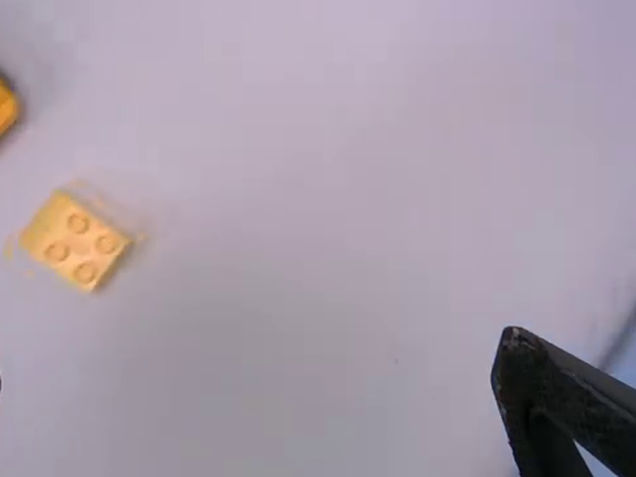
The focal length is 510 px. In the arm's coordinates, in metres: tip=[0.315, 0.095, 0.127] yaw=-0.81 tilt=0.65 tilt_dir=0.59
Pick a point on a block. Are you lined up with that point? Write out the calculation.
Block: at (66, 237)
Where the gripper would land, going straight down: (206, 301)
Error right in the image ≈ -0.064 m
Error up in the image ≈ 0.031 m
Image right, in the arm's axes = (cos(yaw), sin(yaw)) = (cos(-0.81), sin(-0.81)) = (0.689, -0.724)
Image up, in the arm's axes = (-sin(yaw), cos(yaw)) = (0.724, 0.689)
Move = error right × image right + error up × image up = -0.064 × (0.689, -0.724) + 0.031 × (0.724, 0.689) = (-0.022, 0.068) m
New position = tip + move = (0.315, 0.095) + (-0.022, 0.068) = (0.293, 0.163) m
Distance to move = √((-0.022)² + 0.068²) = 0.071 m
Lined up (within 0.02 m)? 0.071 ≥ 0.02, so no
